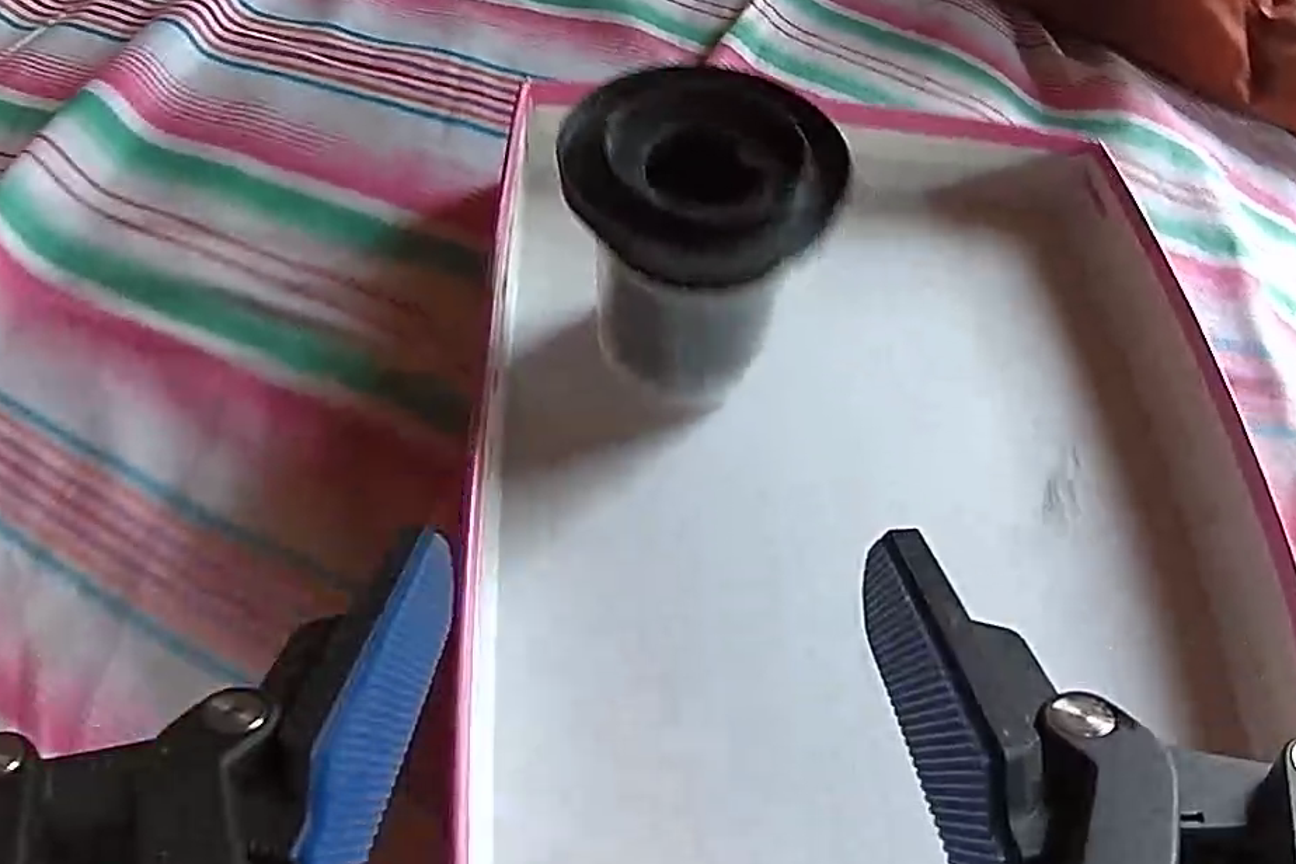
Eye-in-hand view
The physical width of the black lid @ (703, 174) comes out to 5.7 cm.
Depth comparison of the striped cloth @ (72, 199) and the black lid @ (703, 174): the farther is the striped cloth.
